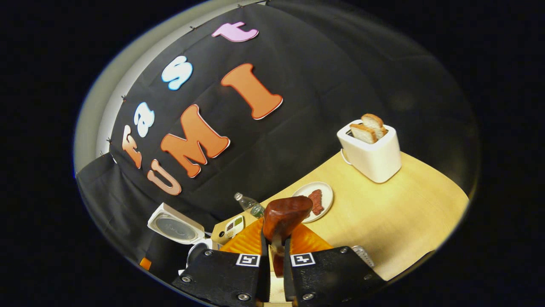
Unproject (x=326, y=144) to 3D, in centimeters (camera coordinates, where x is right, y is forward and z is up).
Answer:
(26.6, 65.1, 6.8)

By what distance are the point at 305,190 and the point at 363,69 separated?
0.757m

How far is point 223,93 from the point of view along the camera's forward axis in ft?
1.759

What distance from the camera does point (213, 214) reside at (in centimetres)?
85.3

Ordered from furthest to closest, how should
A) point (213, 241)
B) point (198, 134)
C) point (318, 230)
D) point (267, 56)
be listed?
1. point (198, 134)
2. point (267, 56)
3. point (213, 241)
4. point (318, 230)

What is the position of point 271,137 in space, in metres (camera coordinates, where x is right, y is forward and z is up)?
(-0.013, 0.634, 0.101)

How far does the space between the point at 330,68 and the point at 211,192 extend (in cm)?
102.4

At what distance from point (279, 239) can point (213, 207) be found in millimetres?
900

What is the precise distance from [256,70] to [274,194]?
29.50 inches

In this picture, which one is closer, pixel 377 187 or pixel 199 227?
pixel 377 187

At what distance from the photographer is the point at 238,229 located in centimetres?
61.7

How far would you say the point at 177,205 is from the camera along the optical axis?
2.652ft

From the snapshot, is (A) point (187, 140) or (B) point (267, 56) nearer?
(B) point (267, 56)

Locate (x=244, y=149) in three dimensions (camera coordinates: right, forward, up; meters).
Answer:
(-0.145, 0.655, 0.037)

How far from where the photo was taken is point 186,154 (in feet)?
2.125

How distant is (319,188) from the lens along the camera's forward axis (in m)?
0.517

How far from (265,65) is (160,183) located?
109.3 cm

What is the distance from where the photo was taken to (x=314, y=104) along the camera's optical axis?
0.571m

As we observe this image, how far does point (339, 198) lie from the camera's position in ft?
1.384

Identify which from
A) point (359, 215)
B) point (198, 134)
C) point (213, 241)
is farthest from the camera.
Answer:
point (198, 134)

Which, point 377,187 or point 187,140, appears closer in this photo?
point 377,187

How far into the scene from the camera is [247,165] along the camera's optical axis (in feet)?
2.269

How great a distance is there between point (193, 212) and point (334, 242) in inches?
39.77
